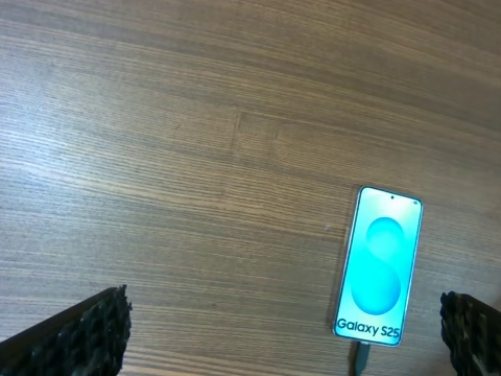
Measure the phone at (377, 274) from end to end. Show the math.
True size ≈ 14.5 cm
Opposite edges: (366, 340), (392, 192)
Size in the image = √((392 − 366)² + (340 − 192)²) = 150 px
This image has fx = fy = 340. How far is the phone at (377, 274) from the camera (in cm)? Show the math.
Depth = focal length × true size / size in the image = 340 × 14.5 / 150 = 32.9 cm
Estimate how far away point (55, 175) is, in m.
0.282
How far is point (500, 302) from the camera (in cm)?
36.5
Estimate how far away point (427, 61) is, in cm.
37.7
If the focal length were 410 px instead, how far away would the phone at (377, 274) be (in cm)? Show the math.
Depth = focal length × true size / size in the image = 410 × 14.5 / 150 = 39.6 cm
